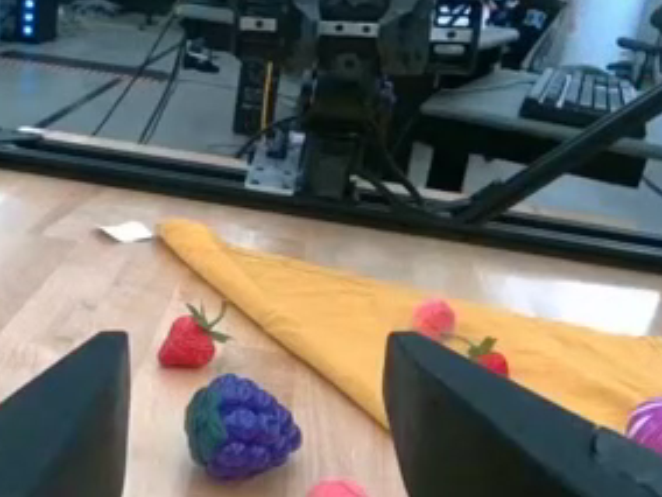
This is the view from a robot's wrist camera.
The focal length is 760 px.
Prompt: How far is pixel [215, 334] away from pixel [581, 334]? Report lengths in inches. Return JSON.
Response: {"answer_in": 11.2}

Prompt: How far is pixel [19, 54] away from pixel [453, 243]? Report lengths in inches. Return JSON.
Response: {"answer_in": 181.3}

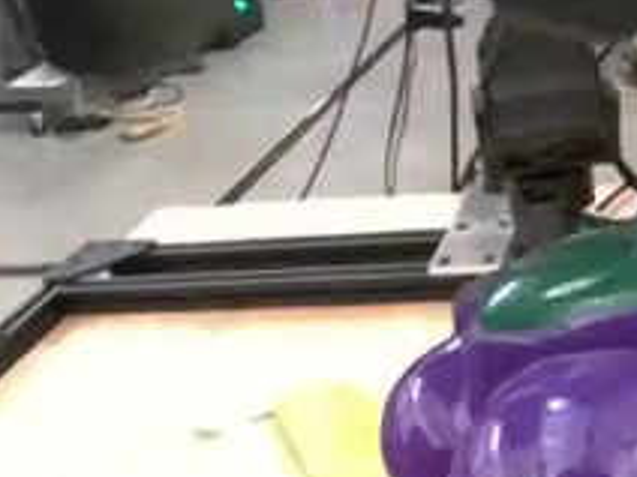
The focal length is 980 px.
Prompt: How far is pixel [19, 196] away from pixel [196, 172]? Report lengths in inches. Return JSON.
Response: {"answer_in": 24.2}

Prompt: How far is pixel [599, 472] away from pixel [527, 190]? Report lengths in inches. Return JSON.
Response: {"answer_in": 23.1}

